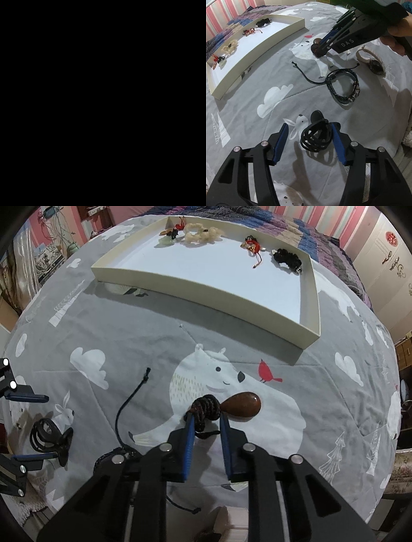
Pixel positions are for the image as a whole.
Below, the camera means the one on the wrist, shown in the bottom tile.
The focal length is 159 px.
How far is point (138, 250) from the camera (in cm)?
21.4
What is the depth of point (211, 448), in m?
0.131
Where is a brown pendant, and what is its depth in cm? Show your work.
Position in the image: (243, 407)
Endpoints: (239, 392), (241, 418)
Size in the image = √((241 - 239)² + (418 - 392)²) = 26 px
Real size ≈ 2.4 cm
Distance from the camera = focal length × real size / size in the image = 159 × 2.4 / 26 = 14.7 cm
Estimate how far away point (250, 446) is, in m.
0.080
